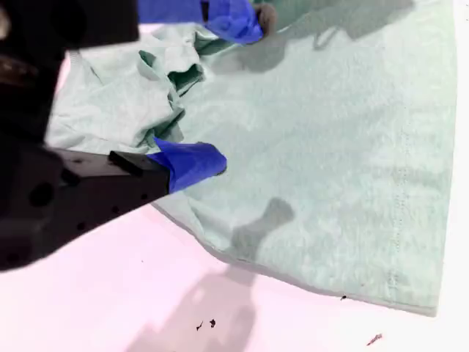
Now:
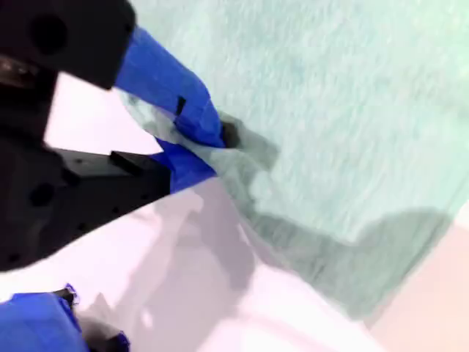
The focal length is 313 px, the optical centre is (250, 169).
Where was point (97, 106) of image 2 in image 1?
[96, 260]
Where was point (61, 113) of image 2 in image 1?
[56, 264]
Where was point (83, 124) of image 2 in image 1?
[77, 276]
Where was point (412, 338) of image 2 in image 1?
out of view
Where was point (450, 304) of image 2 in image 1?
out of view
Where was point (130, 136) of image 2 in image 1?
[125, 292]
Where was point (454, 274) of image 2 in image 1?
out of view
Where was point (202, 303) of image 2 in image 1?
out of view
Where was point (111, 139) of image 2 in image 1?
[104, 294]
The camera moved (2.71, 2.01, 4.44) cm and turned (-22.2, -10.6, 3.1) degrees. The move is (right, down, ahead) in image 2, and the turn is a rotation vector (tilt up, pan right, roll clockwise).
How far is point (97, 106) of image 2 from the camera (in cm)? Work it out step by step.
Same point in image 1: (96, 260)
Lens distortion: too large to triangulate
Depth ≈ 16.4 cm
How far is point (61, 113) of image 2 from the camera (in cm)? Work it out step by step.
Same point in image 1: (56, 264)
Lens distortion: too large to triangulate
Depth ≈ 17.6 cm
